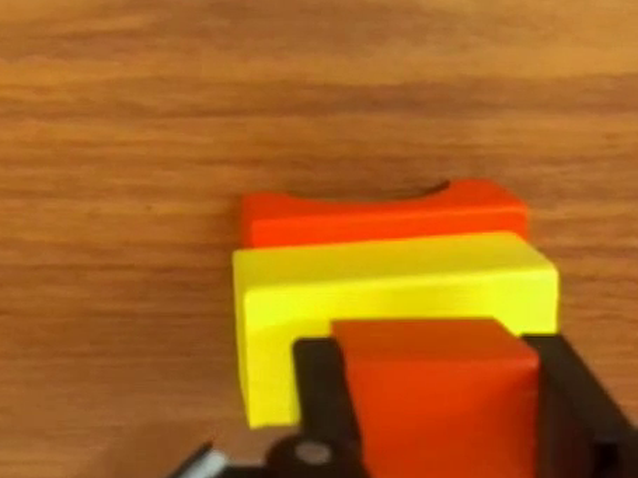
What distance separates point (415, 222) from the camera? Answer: 8.8in
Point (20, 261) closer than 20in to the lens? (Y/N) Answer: Y
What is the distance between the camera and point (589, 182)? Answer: 10.2in
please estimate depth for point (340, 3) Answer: 9.4in
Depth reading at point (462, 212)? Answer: 8.9in
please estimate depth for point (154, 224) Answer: 9.7in
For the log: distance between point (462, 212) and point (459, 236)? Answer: 0.3in
